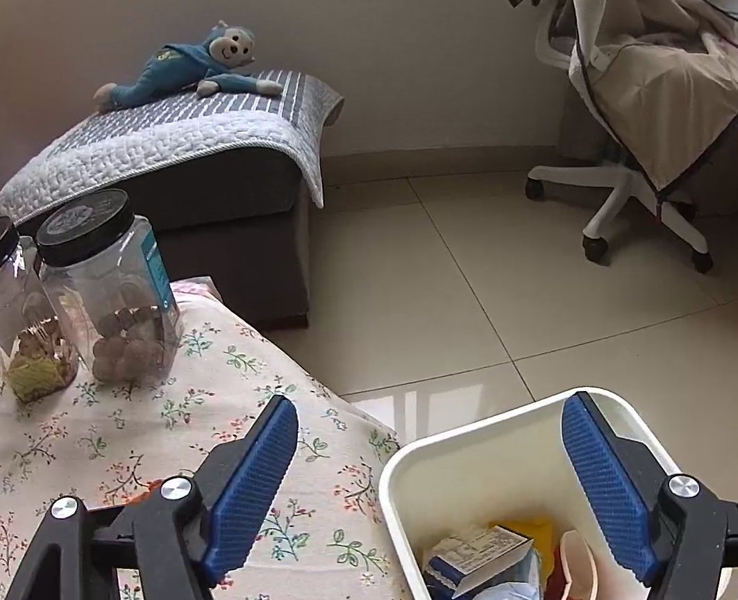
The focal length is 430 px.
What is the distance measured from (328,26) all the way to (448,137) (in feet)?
1.631

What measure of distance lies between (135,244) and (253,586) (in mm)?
270

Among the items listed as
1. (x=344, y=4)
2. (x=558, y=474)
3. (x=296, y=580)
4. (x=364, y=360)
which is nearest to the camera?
(x=296, y=580)

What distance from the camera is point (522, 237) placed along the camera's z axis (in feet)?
3.247

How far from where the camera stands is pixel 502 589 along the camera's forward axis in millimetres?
321

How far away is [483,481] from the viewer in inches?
13.53

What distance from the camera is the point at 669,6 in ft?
1.923

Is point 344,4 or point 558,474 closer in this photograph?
point 558,474

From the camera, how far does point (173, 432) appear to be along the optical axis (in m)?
0.320

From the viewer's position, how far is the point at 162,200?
1.835 feet

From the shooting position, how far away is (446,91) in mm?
1119

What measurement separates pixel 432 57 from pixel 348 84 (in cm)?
24.9

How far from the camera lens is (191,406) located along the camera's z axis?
0.337 m

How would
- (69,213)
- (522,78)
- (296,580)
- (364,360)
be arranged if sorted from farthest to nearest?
(522,78), (364,360), (69,213), (296,580)

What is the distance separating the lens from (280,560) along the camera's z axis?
24.1 cm

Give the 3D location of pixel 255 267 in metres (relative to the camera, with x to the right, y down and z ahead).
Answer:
(-0.182, -0.052, 0.669)

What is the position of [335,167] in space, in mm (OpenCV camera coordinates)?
(-104, -386, 1210)

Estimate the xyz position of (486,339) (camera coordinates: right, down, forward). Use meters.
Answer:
(0.208, 0.072, 0.742)

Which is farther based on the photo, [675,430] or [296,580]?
[675,430]

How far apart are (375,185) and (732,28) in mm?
1093

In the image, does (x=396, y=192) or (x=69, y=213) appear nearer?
(x=69, y=213)

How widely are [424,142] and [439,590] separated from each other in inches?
45.41

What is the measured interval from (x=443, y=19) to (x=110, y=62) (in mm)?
928
